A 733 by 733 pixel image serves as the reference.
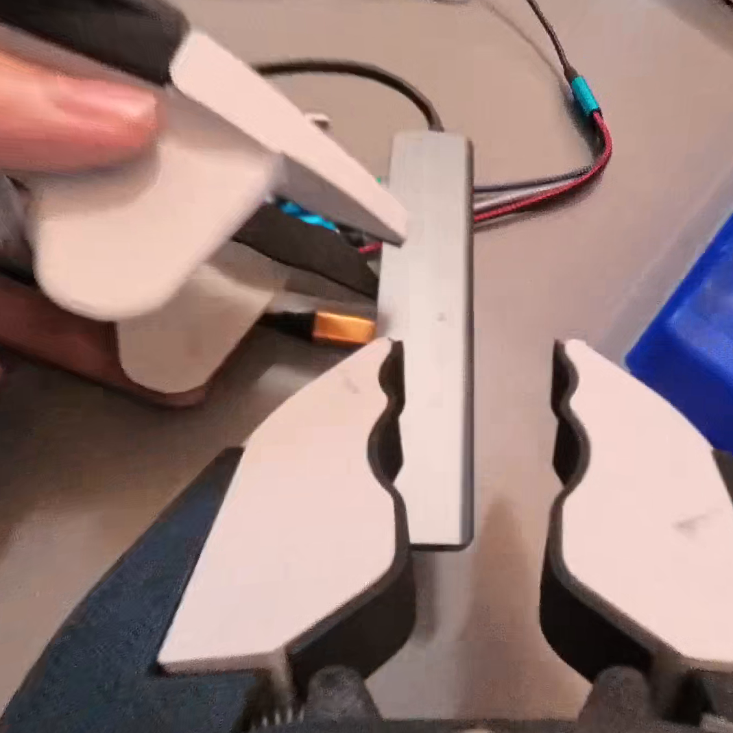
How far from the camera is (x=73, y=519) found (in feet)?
0.551

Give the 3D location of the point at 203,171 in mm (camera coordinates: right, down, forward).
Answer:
(-30, -39, 120)

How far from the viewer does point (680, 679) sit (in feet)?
0.183

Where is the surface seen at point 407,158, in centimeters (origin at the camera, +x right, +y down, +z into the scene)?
(1.7, -7.0, 19.0)

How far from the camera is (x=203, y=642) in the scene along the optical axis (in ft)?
0.224

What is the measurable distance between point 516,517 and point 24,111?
154mm

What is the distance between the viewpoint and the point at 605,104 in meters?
0.289

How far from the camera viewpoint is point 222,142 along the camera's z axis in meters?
0.120

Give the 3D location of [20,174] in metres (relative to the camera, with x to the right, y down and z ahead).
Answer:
(-0.060, -0.035, 0.118)

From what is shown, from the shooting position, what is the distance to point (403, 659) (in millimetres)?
152

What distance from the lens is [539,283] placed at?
0.222m

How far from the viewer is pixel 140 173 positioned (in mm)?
119

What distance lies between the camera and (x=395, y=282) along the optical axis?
16.4cm
